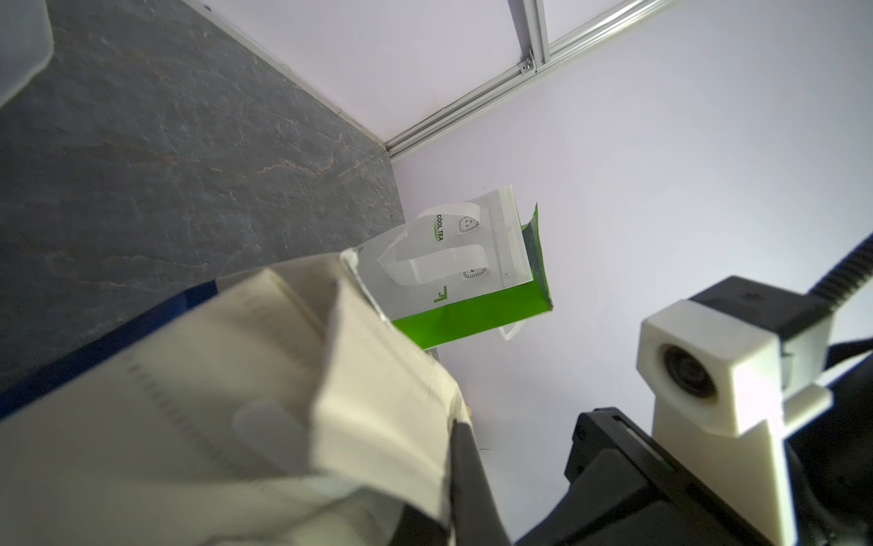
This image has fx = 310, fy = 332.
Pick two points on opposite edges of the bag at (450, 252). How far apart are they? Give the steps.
Actual size ~ 14.1 cm
Opposite edges: (437, 206), (474, 333)
Apparent size = sqrt((474 - 437)**2 + (333 - 206)**2) = 132 px
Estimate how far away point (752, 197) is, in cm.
53.5
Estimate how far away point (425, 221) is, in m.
0.338
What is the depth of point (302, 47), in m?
0.486
